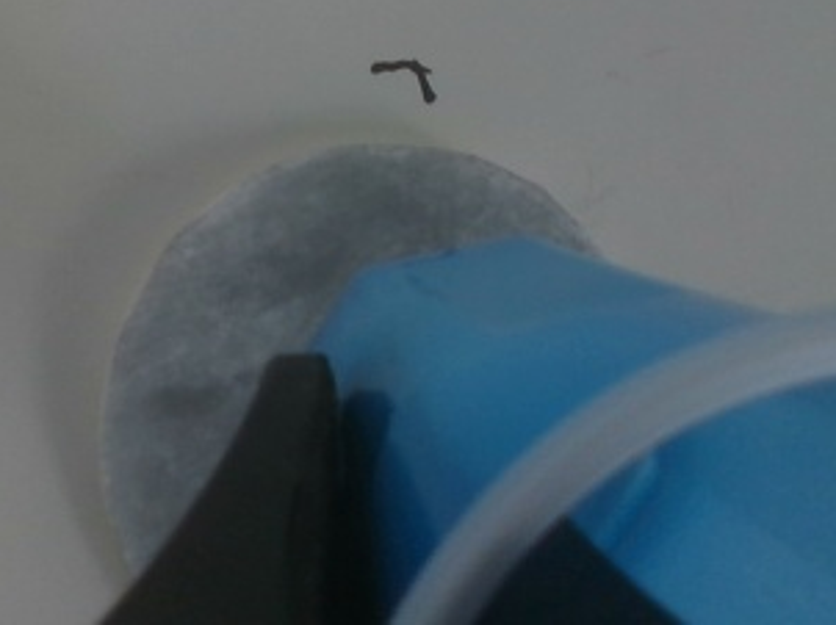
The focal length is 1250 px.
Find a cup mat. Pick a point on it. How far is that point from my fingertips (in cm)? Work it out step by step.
Where the fingertips would meet: pixel (379, 434), depth ≈ 11.9 cm
Cup mat: pixel (231, 308), depth ≈ 19.5 cm
Ahead = object depth - fingertip depth = 19.5 - 11.9 = 7.6 cm
Right of the fingertips ≈ -2.1 cm
Down from the fingertips ≈ -0.1 cm
Total distance = sqrt(ahead^2 + right^2 + down^2) = sqrt(7.6^2 + (-2.1)^2 + (-0.1)^2) = 7.9 cm
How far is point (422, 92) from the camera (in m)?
0.218
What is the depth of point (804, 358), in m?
0.216
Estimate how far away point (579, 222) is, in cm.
21.9
